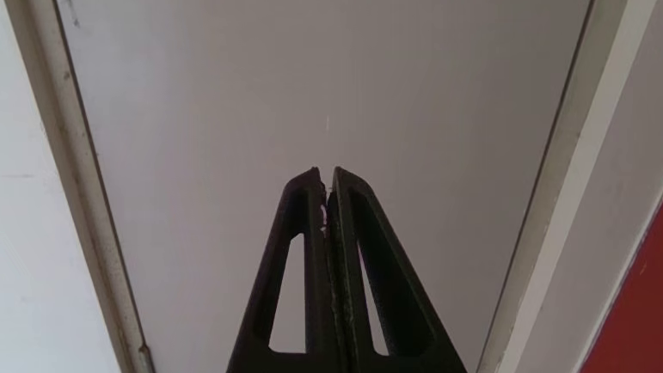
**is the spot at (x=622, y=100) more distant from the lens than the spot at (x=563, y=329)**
nope

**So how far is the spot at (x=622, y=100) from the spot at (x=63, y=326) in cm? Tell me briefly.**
Around 69.9 centimetres, point to point.

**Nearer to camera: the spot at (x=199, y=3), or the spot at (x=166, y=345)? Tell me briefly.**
The spot at (x=199, y=3), by the look of it.

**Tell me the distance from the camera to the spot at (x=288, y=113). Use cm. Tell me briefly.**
Maybe 58.6 centimetres.

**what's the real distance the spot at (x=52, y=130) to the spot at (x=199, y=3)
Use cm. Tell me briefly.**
My estimate is 20.1 centimetres.

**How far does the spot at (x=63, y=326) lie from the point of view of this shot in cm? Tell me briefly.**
Somewhere near 70.7 centimetres.

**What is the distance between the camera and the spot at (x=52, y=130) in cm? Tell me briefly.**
The spot at (x=52, y=130) sits about 55.3 centimetres away.

